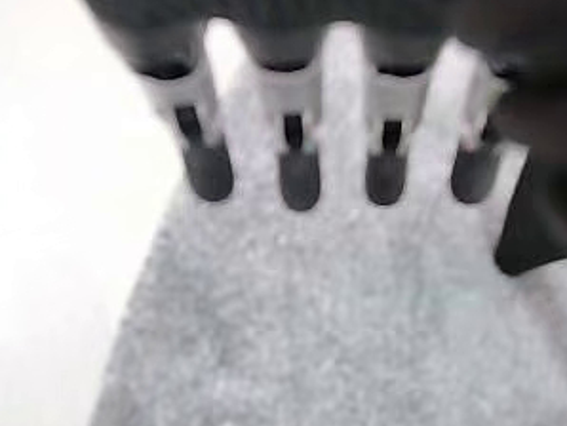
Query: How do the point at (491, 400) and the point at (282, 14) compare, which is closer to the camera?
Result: the point at (282, 14)
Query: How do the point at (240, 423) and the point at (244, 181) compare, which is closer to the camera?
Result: the point at (240, 423)
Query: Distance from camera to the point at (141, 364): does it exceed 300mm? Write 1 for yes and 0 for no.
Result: 1
